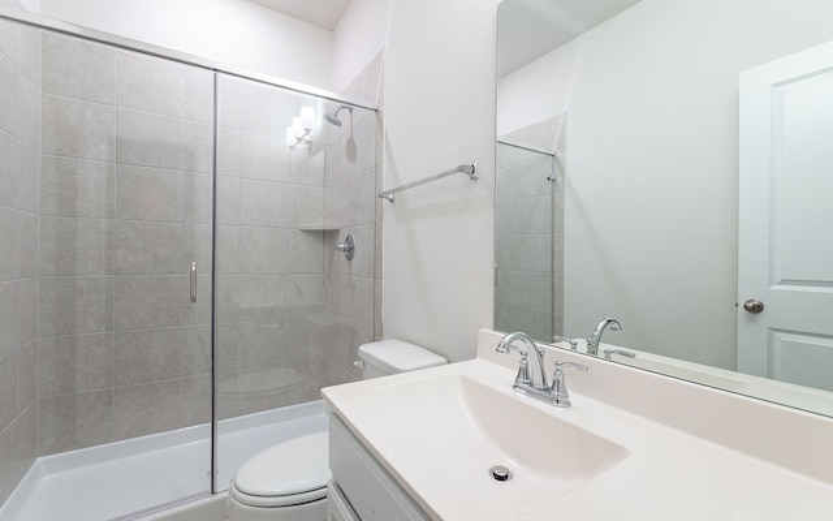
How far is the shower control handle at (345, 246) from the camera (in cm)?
198.6
